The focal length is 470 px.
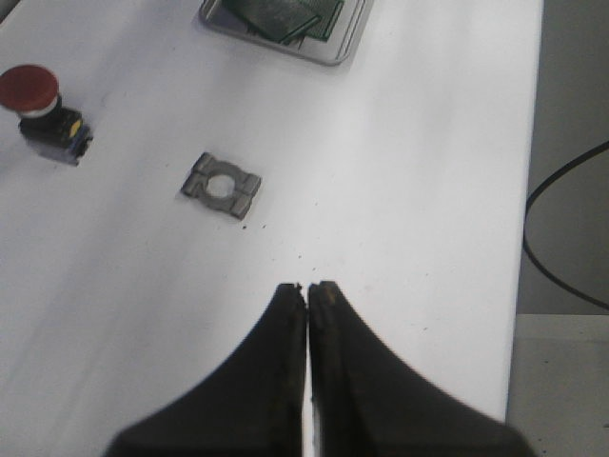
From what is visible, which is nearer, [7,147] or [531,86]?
[7,147]

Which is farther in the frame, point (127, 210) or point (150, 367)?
point (127, 210)

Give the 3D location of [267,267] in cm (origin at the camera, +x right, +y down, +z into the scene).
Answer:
(-2.8, 4.5, 34.9)

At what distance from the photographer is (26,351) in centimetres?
30.9

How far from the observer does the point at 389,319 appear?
340 millimetres

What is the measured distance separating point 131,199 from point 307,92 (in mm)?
179

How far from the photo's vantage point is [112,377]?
307mm

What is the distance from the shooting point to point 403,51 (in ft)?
1.503

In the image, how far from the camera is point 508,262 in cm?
36.8

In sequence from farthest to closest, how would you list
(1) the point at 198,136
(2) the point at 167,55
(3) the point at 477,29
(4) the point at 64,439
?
(3) the point at 477,29
(2) the point at 167,55
(1) the point at 198,136
(4) the point at 64,439

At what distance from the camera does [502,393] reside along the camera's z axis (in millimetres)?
325

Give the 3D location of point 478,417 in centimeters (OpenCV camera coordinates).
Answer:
(2.2, 2.7, 6.0)

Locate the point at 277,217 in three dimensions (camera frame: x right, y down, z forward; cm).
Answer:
(-2.2, 0.8, 36.8)

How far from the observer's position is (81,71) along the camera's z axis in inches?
16.14

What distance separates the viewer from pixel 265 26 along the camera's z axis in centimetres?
45.2

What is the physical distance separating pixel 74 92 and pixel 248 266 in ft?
0.705

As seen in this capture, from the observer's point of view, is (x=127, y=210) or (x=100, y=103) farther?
(x=100, y=103)

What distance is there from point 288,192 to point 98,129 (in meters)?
0.166

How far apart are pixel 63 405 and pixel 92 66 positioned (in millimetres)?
277

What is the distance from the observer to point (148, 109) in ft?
1.313

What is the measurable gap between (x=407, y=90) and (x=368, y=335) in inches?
15.01

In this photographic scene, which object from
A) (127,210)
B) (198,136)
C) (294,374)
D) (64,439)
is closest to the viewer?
(294,374)

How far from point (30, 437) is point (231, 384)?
0.956ft
